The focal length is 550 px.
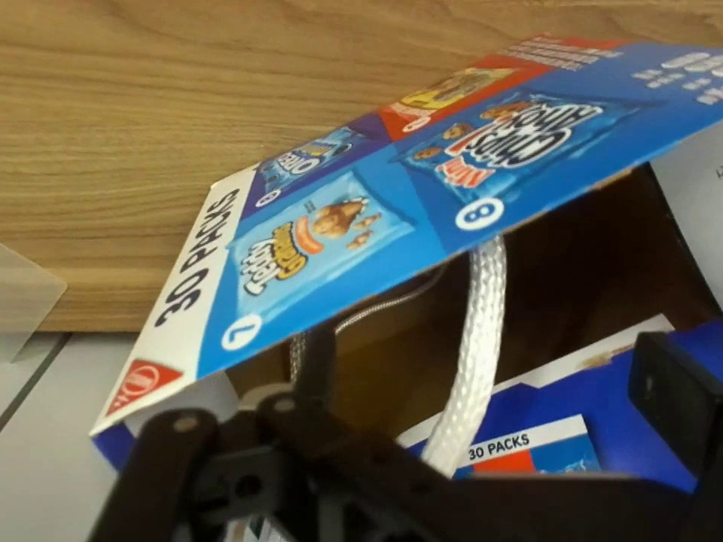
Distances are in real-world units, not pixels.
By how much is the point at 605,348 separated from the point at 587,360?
11 mm

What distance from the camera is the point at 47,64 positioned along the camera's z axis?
1.099 ft

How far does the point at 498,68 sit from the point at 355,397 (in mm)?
229

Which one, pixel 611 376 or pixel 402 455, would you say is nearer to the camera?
pixel 402 455

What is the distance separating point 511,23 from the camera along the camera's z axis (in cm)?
33.4

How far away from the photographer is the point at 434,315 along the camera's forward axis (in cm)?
42.0

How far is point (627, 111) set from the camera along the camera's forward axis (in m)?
0.17

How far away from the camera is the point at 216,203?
31.6 cm

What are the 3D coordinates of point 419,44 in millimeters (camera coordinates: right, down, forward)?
(35, -139, 338)

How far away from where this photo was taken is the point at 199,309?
0.644 feet

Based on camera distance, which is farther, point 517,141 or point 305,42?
point 305,42

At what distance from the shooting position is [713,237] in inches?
7.72

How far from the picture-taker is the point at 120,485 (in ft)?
0.30

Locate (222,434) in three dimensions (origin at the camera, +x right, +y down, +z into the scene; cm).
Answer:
(-2.8, 3.3, 11.3)

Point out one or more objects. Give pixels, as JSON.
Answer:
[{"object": "white strings", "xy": [482, 330]}]

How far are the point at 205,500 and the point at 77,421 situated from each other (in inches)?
12.67

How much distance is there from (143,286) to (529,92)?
0.30 metres

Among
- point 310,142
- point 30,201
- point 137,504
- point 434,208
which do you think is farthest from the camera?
point 30,201
